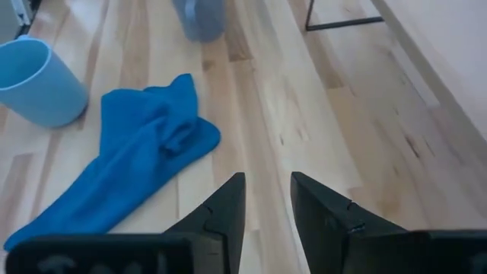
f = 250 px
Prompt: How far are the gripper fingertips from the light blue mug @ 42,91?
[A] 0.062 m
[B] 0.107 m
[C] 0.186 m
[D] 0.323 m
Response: D

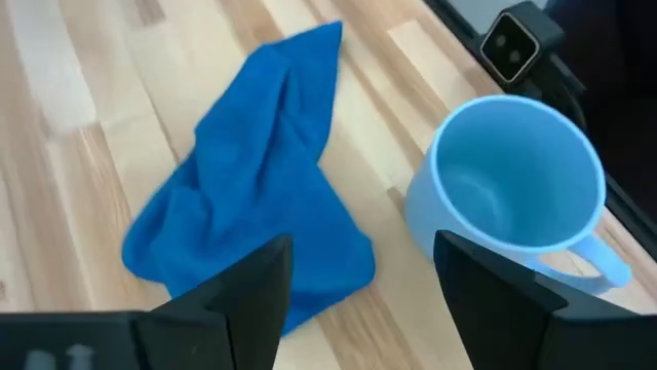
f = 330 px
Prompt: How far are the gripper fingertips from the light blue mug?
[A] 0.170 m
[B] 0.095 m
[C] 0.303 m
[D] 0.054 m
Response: A

